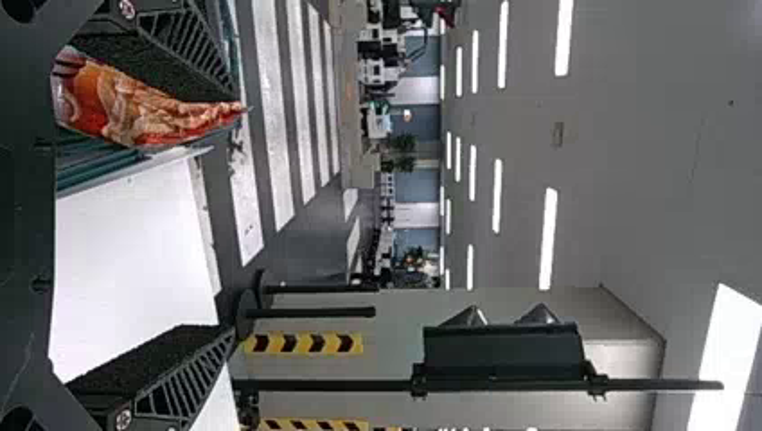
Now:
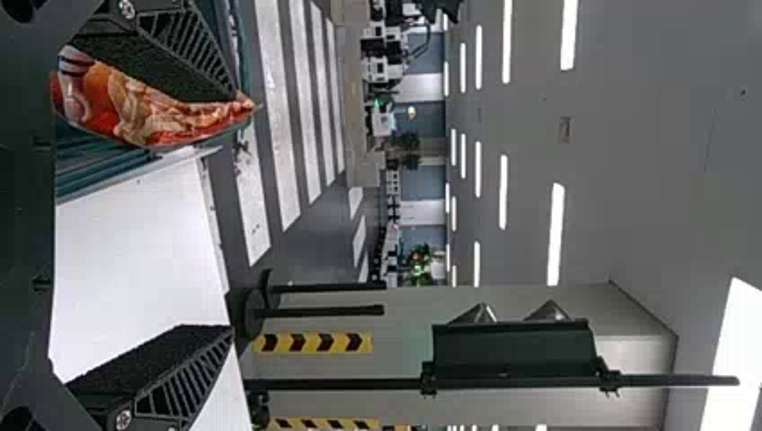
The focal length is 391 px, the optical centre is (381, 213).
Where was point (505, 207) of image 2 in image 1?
[499, 211]
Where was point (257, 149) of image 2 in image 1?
[252, 150]
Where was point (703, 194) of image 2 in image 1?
[692, 201]
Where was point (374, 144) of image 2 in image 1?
[370, 146]
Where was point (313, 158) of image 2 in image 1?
[308, 160]
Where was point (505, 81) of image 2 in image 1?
[501, 86]
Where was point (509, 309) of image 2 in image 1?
[500, 312]
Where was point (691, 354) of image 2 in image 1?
[678, 359]
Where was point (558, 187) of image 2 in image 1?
[551, 192]
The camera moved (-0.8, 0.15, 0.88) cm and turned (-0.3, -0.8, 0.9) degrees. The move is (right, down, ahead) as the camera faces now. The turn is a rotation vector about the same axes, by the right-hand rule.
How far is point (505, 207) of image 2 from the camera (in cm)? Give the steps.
Match in image 1: (499, 211)
Lens distortion: small
With the camera's turn undone = (499, 211) rotated by (0.3, 0.8, -0.9) degrees = (505, 207)
Parallax in x = 505 - 505 = 0 px, too small to triangulate
Depth by eye ≈ 639.6 cm
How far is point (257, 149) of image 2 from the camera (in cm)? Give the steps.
Match in image 1: (252, 150)
Lens distortion: small
With the camera's turn undone = (252, 150) rotated by (0.3, 0.8, -0.9) degrees = (257, 150)
Parallax in y = 150 - 149 = 1 px, too small to triangulate
Depth by eye ≈ 280.8 cm
